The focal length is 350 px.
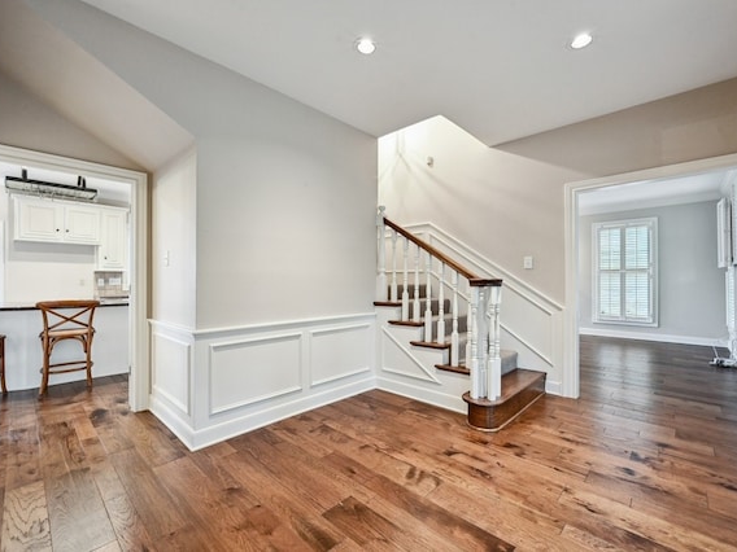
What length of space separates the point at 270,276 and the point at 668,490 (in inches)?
110

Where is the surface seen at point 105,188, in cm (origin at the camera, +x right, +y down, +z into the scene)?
(-384, -128, 521)

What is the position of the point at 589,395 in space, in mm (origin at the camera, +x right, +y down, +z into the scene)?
(2122, 1150, 3321)

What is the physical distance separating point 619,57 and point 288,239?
2688 millimetres

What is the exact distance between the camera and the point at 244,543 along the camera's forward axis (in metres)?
1.52

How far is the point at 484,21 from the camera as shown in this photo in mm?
2038

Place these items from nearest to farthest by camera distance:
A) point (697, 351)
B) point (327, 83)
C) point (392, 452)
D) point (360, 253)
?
1. point (392, 452)
2. point (327, 83)
3. point (360, 253)
4. point (697, 351)

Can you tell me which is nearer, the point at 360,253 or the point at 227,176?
the point at 227,176

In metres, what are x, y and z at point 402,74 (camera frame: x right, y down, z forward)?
(0.26, -1.49, 2.59)

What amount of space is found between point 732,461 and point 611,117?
2.73 metres

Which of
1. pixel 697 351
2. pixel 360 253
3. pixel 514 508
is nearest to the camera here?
pixel 514 508

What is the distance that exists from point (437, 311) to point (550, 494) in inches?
85.1

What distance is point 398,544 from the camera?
1495 millimetres

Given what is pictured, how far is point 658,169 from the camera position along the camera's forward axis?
2834 mm

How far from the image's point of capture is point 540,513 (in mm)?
1664

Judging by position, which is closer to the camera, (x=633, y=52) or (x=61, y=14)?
(x=61, y=14)

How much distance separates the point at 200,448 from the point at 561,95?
3.77 metres

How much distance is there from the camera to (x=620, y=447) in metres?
2.31

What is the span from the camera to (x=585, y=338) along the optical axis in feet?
21.5

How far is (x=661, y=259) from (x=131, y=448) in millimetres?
7963

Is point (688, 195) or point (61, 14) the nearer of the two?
point (61, 14)

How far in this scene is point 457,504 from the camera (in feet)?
5.72

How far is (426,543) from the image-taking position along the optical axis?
1497 millimetres
